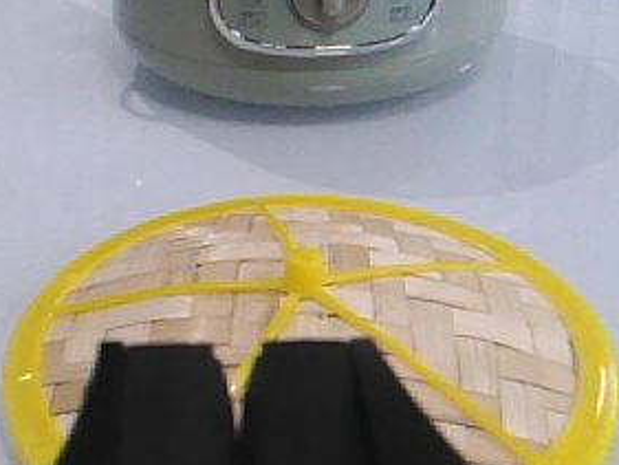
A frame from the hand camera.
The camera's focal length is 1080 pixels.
Input: Depth reading at the spot at (567, 210)? Tell me briefly.
Output: Depth: 53.2 cm.
Input: Which has the larger distance to the camera, the spot at (417, 192) or the spot at (71, 333)? Answer in a sentence.
Output: I'd go with the spot at (417, 192).
Input: What is the depth value of the spot at (395, 58)? Tell me briefly.
Output: 58.4 cm or so.
Input: Going by depth from the camera, is the spot at (166, 353) the nearer one relative to the spot at (391, 241)? True or false?
Output: true
Input: I want to know how far the spot at (395, 58) is from the spot at (203, 250). Tell me briefly.
Output: Around 20.2 cm.
Input: If I'm looking through this camera, how far away is the spot at (203, 250)? Tell me briefly.
Output: 43.3 cm.
Input: If I drew a straight line from the spot at (567, 210) to the spot at (417, 192), how long would it be? Tell me briefly.
Output: Just about 7.1 cm.
